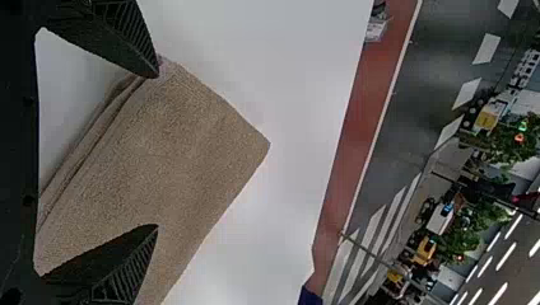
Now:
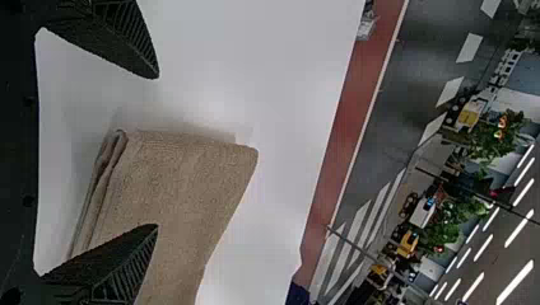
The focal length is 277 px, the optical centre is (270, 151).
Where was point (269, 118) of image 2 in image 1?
[276, 112]
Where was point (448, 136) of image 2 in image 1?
[466, 140]
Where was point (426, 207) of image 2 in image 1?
[443, 213]
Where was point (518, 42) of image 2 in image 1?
[539, 42]
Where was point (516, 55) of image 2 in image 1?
[537, 55]
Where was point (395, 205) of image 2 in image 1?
[411, 210]
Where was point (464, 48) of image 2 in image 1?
[481, 49]
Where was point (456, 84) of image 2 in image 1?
[473, 86]
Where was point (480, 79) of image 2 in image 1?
[499, 81]
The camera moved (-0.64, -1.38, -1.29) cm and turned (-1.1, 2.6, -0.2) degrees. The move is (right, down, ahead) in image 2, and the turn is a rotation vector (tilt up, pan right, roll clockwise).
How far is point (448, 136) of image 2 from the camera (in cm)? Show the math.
Match in image 1: (466, 140)
Lens distortion: small
With the camera's turn undone = (466, 140) rotated by (1.1, -2.6, 0.2) degrees = (448, 136)
Shift in x = 448 - 448 = 0 px, too small to triangulate
Estimated depth: about 704.2 cm
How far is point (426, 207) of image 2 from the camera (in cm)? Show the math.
Match in image 1: (443, 213)
Lens distortion: small
With the camera's turn undone = (443, 213) rotated by (1.1, -2.6, 0.2) degrees = (425, 206)
Shift in x = 425 - 426 = -1 px, too small to triangulate
Estimated depth: about 690.6 cm
